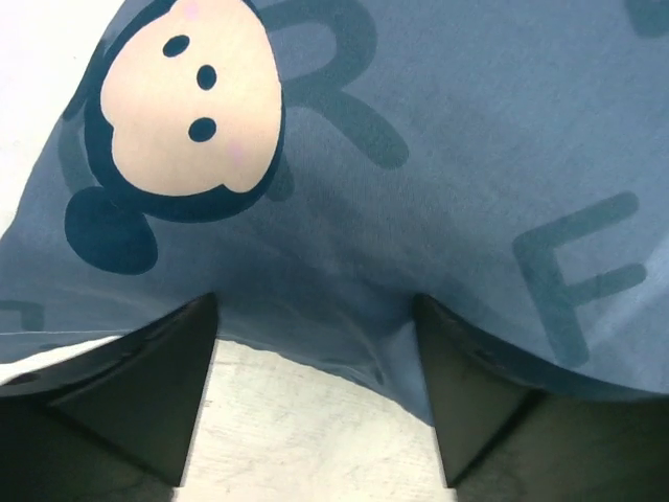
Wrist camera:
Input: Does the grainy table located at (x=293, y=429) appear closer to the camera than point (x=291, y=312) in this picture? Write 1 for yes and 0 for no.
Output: 0
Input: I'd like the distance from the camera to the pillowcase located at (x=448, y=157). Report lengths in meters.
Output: 0.139 m
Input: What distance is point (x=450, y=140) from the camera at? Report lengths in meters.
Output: 0.138 m
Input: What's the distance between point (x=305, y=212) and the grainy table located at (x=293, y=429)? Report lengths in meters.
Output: 0.244 m
